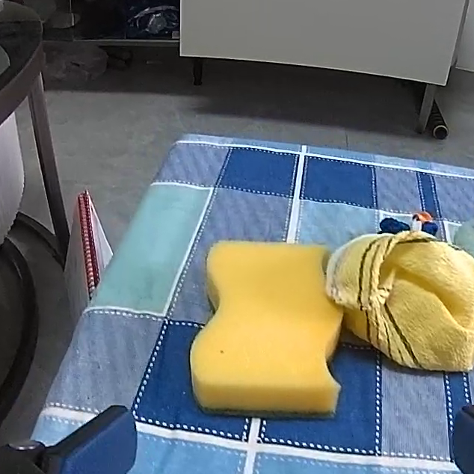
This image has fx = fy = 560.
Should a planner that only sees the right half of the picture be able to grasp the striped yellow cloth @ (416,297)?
Yes.
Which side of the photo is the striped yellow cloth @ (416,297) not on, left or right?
Left.
